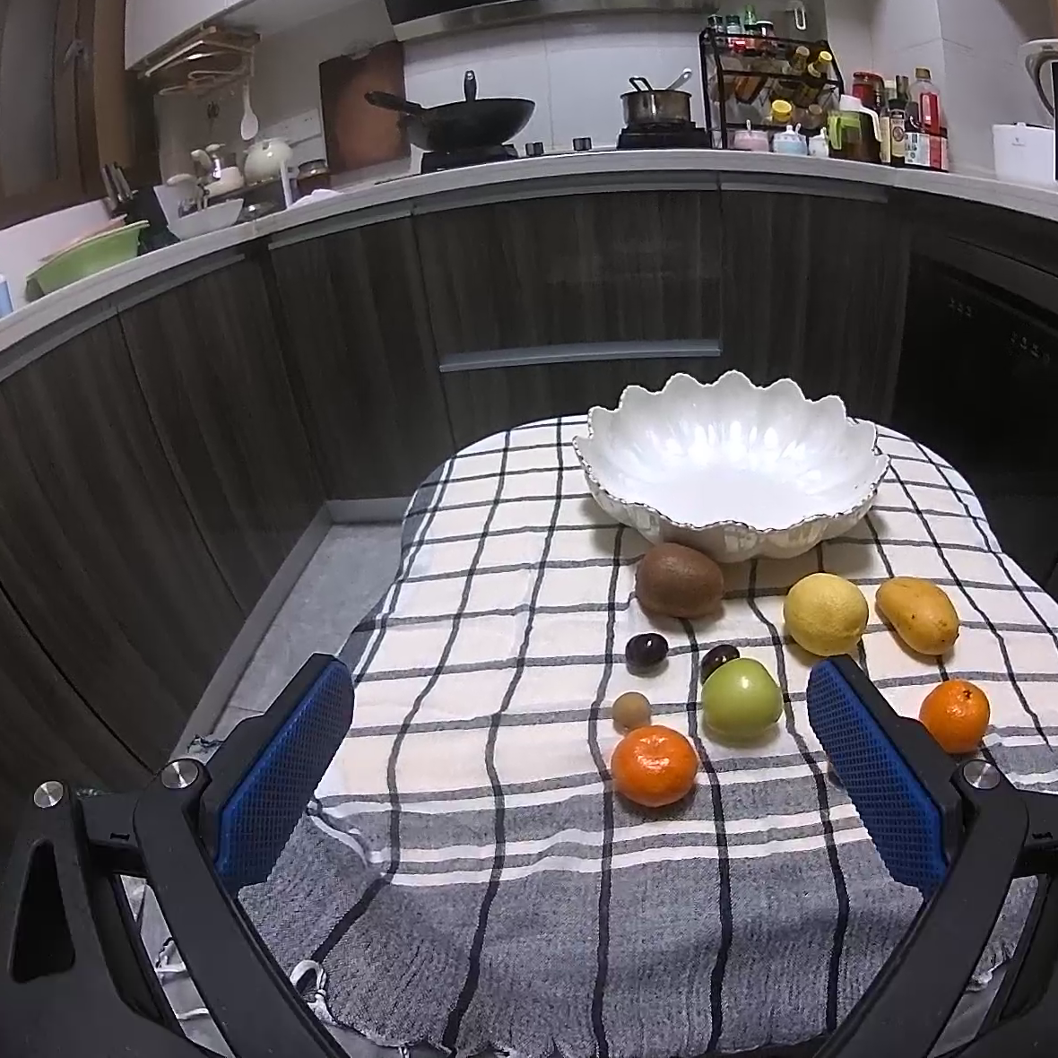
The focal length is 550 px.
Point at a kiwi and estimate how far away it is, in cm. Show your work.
Position in the image: (678, 582)
Endpoints: (637, 574), (723, 589)
Size in pixels = sqrt((723 - 637)^2 + (589 - 574)^2) = 87 px
True size: about 6.2 cm
Depth = focal length * true size / size in pixels = 550 * 6.2 / 87 = 39.2 cm
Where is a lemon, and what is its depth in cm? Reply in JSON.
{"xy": [828, 614], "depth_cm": 32.1}
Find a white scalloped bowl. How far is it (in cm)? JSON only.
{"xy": [732, 469], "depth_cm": 55.5}
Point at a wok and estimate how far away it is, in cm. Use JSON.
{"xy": [463, 125], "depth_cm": 98.9}
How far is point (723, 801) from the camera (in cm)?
26.5
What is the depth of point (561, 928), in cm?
21.0
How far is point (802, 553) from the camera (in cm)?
44.0
